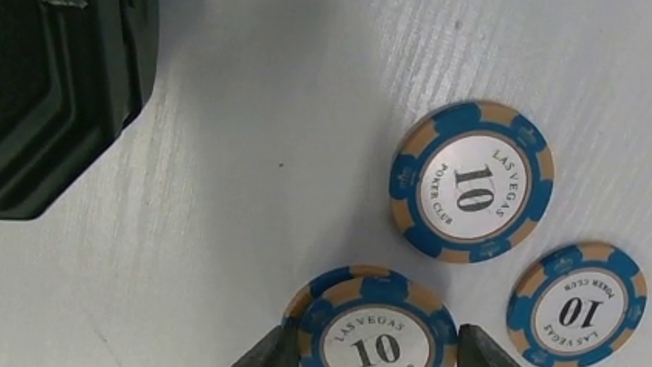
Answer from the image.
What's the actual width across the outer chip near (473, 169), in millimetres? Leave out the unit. 39
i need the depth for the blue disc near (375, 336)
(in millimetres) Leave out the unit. 148
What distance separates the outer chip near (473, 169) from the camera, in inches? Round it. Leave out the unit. 6
